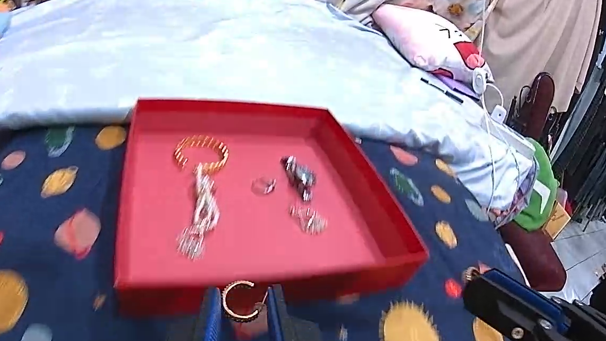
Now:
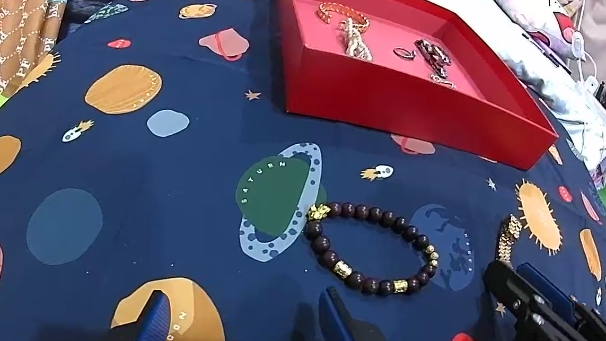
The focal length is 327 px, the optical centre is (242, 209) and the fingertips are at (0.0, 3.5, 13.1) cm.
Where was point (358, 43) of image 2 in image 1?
[206, 201]
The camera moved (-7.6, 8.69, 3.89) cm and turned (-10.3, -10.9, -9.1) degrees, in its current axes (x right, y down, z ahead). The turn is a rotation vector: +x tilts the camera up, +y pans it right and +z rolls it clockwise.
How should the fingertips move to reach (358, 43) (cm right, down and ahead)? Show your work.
In image 1: (206, 201)
Lens distortion: too large to triangulate
Depth by eye ≈ 25.4 cm
Right of the camera ≈ 10.4 cm
Down from the camera ≈ -14.9 cm
From the fingertips = (right, down, depth) - fingertips = (10.4, -14.9, 25.4) - (0.0, 3.5, 13.1) = (10.4, -18.4, 12.3) cm
Is that point where the fingertips would close? no
